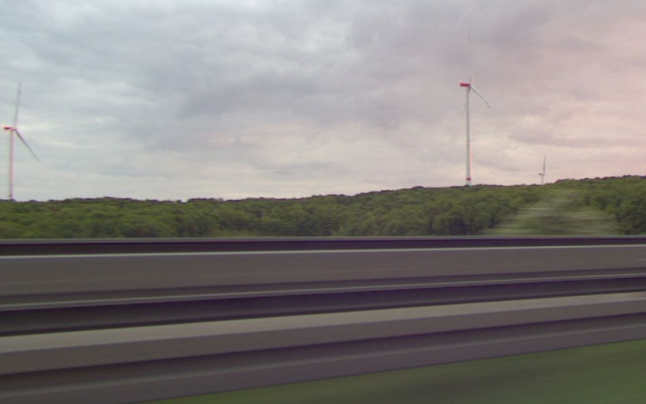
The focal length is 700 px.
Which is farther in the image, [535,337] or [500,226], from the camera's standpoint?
[500,226]

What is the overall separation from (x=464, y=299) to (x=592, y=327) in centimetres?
206

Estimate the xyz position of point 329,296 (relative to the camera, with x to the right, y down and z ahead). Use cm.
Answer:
(7, 83, 644)

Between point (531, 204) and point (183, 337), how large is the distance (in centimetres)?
2343

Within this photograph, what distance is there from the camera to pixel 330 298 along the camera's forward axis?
6.48 metres

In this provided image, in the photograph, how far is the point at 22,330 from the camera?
5366 mm

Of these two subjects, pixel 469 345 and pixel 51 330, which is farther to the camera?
pixel 51 330

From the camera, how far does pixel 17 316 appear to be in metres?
5.38

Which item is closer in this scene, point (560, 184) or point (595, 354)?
point (595, 354)

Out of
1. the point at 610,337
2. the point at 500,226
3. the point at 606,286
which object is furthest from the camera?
the point at 500,226

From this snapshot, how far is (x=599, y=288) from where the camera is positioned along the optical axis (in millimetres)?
7962

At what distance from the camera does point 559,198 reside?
97.2ft

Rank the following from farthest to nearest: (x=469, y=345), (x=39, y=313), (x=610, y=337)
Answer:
(x=39, y=313)
(x=610, y=337)
(x=469, y=345)

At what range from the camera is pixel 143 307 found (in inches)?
231

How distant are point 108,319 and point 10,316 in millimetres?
671

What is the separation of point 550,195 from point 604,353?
2510cm

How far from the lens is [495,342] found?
179 inches

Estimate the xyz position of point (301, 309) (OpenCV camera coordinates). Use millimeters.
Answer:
(-180, 936, 6328)

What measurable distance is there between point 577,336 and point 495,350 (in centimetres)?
80

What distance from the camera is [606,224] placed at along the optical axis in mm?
29193

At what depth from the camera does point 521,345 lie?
4640 mm

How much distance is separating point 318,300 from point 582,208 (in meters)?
24.2

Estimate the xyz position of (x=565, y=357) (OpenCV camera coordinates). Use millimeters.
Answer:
(2017, 1244, 5581)
